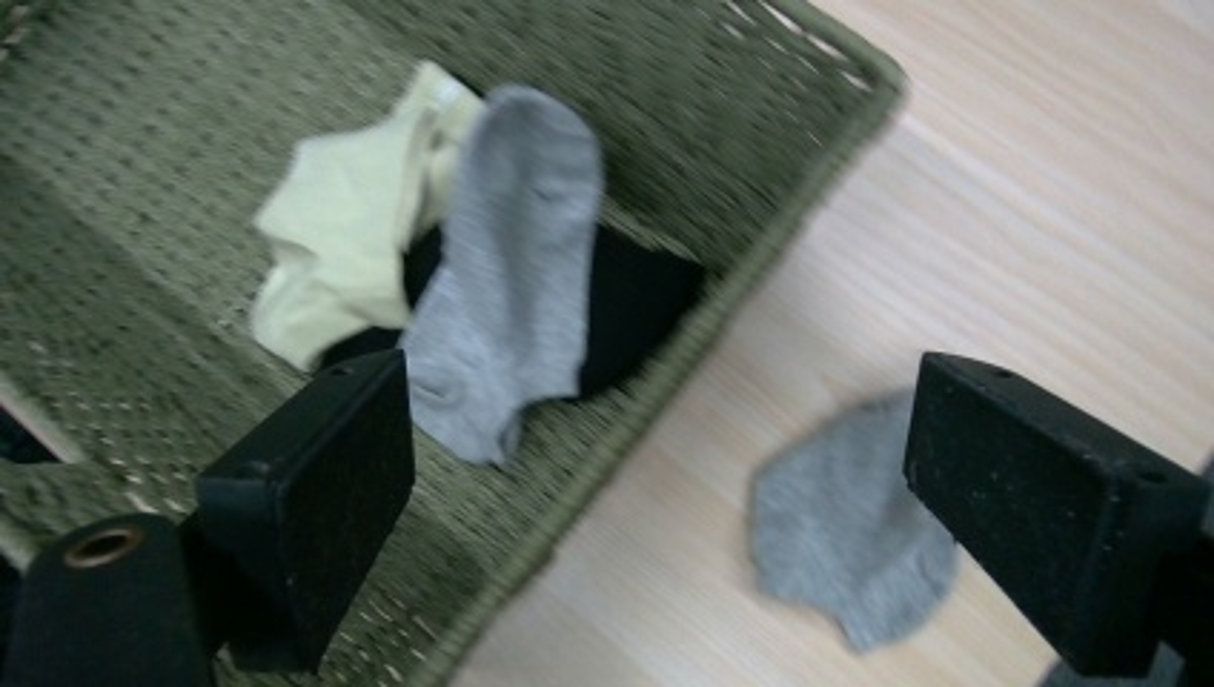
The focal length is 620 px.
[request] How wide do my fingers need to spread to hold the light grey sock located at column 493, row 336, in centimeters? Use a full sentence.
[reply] The estimated width of the light grey sock located at column 493, row 336 is 5.8 centimeters.
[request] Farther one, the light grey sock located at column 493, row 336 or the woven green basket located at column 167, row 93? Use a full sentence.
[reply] Of the two, the light grey sock located at column 493, row 336 and the woven green basket located at column 167, row 93, the farther is the woven green basket.
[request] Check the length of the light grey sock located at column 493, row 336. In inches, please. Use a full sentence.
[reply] The estimate for the length of the light grey sock located at column 493, row 336 is 5.8 inches.
